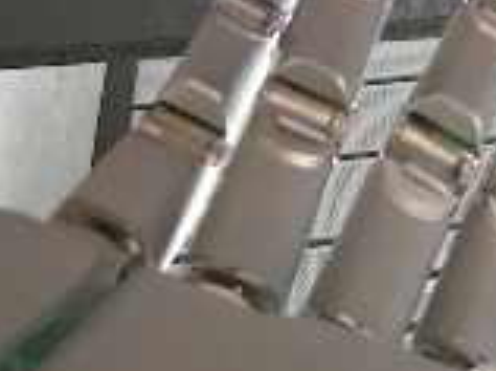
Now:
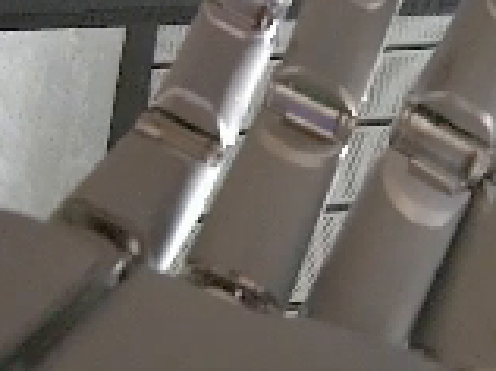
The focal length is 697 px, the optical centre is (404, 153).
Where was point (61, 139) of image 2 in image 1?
[40, 182]
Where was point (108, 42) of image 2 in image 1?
[88, 86]
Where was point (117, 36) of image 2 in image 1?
[97, 78]
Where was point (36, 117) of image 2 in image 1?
[15, 161]
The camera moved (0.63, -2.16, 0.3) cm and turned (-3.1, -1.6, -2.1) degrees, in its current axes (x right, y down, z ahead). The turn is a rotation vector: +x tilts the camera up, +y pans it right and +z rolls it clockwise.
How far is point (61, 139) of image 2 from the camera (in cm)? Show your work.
Match in image 1: (40, 182)
Lens distortion: small
Without the rotation = (40, 182) rotated by (3.1, 1.6, 2.1) degrees = (64, 131)
Disparity in y = 131 - 139 = -8 px, too small to triangulate
Depth by eye ≈ 138.8 cm
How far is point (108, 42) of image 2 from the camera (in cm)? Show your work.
Match in image 1: (88, 86)
Lens distortion: small, but non-square pixels can throw off triangulation
Depth by eye ≈ 161.9 cm
